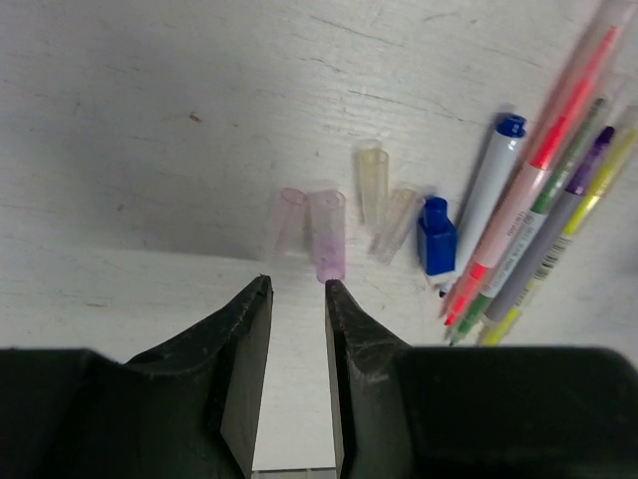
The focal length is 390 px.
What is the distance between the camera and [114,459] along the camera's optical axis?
1.65 inches

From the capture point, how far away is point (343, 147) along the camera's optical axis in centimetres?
13.4

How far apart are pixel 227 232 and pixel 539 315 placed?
0.589ft

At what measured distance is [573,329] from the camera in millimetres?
233

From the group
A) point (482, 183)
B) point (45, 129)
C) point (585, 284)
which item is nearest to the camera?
point (45, 129)

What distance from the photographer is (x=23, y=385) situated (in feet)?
0.107

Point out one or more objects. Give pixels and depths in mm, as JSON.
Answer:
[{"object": "white worktop", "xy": [149, 90], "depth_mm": 113}, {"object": "blue-and-white pen", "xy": [488, 195], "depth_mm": 146}]

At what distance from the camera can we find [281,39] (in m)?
0.109

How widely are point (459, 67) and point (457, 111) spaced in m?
0.015

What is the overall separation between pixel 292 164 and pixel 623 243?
0.170 meters

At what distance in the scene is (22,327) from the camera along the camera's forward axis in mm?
166

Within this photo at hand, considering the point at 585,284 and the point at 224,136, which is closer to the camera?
the point at 224,136

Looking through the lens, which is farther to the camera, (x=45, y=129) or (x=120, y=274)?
(x=120, y=274)

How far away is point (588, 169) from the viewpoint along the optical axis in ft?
0.482

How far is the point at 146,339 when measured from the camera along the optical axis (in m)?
0.182

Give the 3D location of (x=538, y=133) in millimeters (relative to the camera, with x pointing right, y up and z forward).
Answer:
(82, 40, 139)

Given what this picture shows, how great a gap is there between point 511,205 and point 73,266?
17.2cm

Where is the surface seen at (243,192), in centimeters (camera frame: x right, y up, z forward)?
(-2.4, 1.8, 13.9)
